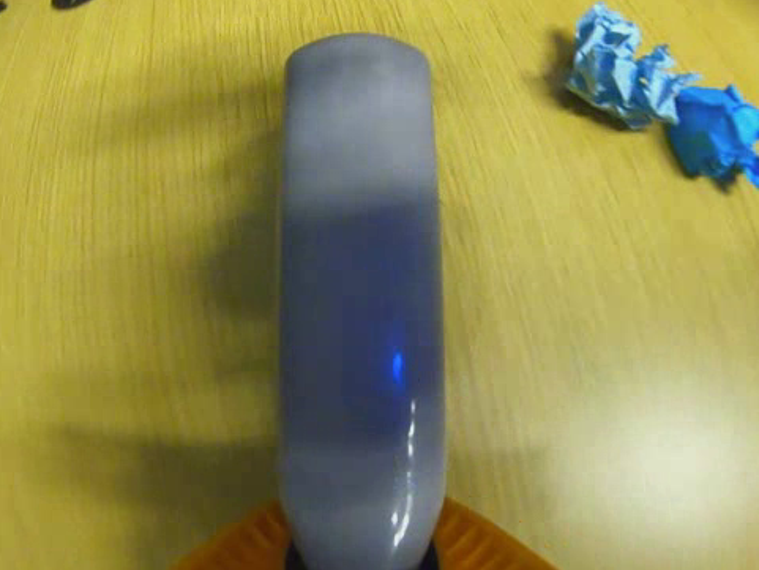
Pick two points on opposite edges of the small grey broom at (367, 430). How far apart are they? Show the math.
Real span ≈ 3.7 cm
Edge pixels: (281, 430), (444, 430)
Span in the image = 444 − 281 = 163 px
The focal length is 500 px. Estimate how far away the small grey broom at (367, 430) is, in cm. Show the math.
Depth = focal length × real span ÷ span in the image = 500 × 3.7 ÷ 163 = 11.3 cm
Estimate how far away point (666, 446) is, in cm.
15.1
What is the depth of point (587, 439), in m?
0.154
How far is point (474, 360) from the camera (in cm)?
16.4
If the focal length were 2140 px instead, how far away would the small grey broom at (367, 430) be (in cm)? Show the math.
Depth = focal length × real span ÷ span in the image = 2140 × 3.7 ÷ 163 = 48.6 cm
